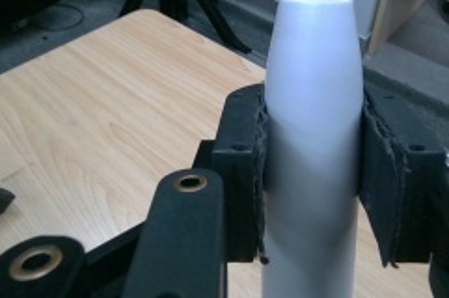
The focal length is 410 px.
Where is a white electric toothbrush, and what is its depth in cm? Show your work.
Pixel: (315, 77)
Endpoints: (265, 92), (362, 93)
Span in the image = √((362 - 265)² + (93 - 92)²) = 97 px
Physical span ≈ 2.2 cm
Depth = focal length · physical span / span in the image = 410 · 2.2 / 97 = 9.3 cm
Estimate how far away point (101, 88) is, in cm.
46.5
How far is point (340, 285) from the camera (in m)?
0.10
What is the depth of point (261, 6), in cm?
170.4
